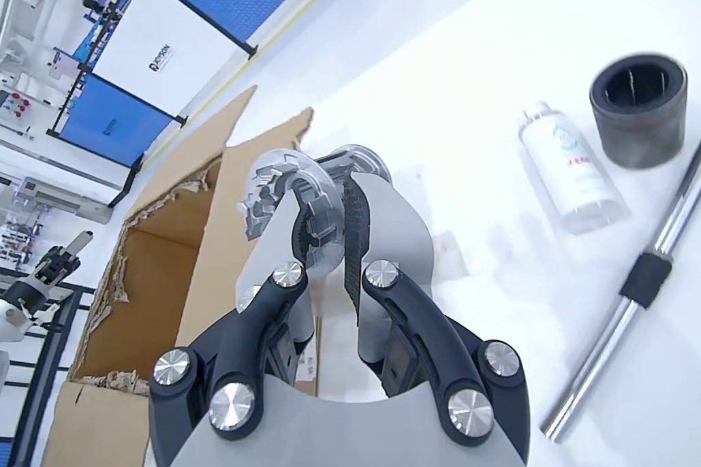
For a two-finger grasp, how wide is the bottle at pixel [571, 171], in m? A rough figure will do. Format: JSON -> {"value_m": 0.04}
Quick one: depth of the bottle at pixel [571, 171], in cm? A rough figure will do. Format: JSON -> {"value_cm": 23}
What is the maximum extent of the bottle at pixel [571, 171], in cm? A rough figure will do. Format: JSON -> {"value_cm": 11}
